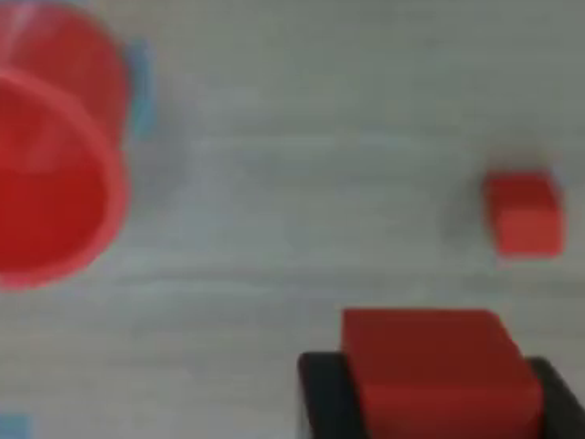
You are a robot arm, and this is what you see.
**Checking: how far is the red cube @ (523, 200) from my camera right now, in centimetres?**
38.5 cm

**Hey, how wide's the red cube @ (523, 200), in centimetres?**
2.8 cm

